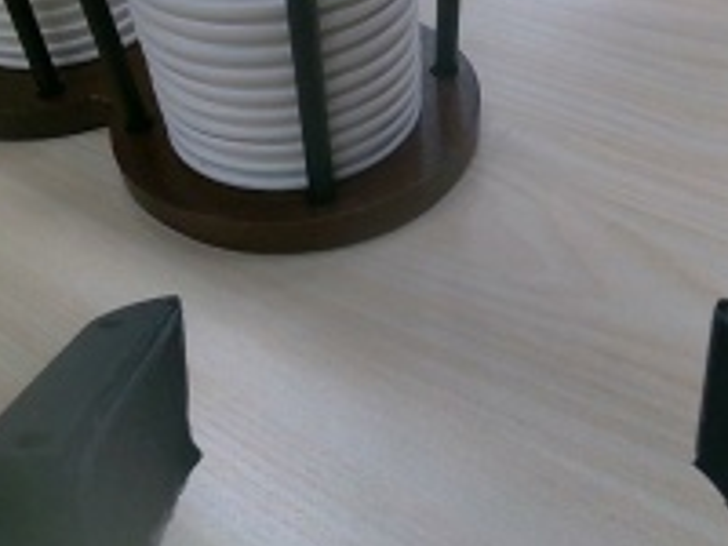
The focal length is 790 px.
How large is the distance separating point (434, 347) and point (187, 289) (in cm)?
6.5

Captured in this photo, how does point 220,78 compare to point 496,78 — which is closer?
point 220,78

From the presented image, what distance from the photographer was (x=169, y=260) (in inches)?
8.18

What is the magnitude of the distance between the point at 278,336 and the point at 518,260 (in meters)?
0.063

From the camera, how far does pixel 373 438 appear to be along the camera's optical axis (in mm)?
168

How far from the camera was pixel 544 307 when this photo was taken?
18.9cm

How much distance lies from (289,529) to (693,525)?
3.08 inches

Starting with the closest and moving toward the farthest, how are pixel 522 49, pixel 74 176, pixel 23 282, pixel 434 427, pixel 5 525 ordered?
1. pixel 5 525
2. pixel 434 427
3. pixel 23 282
4. pixel 74 176
5. pixel 522 49

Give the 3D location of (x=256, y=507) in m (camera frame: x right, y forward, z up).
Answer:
(-0.022, 0.158, -0.047)

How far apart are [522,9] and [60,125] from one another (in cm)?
16.1

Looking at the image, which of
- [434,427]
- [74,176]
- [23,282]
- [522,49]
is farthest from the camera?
[522,49]

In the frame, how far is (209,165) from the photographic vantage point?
8.14 inches

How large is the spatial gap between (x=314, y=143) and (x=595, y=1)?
148mm

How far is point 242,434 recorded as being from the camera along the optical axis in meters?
0.170

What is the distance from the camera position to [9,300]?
202 millimetres

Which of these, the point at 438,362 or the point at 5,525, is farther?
the point at 438,362

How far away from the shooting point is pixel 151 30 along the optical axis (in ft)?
0.613

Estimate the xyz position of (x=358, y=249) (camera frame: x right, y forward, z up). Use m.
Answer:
(-0.001, 0.206, 0.006)

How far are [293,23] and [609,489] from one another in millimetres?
115

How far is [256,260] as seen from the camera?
8.10 inches

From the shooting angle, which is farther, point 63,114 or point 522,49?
point 522,49

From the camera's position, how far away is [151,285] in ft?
0.664

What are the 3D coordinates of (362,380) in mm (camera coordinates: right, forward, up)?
(0, 178, -24)
